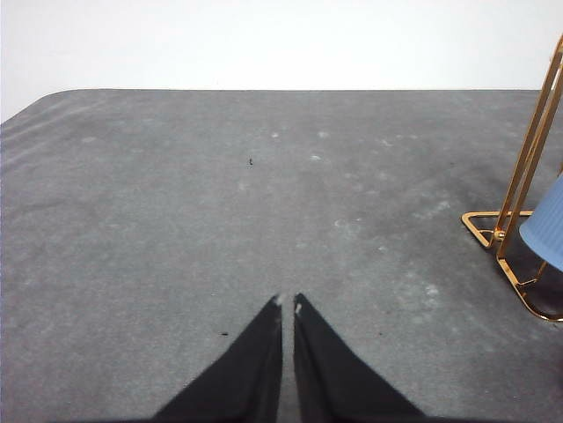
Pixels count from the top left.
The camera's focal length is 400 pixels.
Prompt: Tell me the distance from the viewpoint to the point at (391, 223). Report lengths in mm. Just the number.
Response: 370

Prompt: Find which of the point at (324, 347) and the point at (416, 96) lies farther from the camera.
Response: point at (416, 96)

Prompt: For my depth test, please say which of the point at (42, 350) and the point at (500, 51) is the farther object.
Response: point at (500, 51)

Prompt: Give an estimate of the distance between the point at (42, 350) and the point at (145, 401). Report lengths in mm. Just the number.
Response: 82

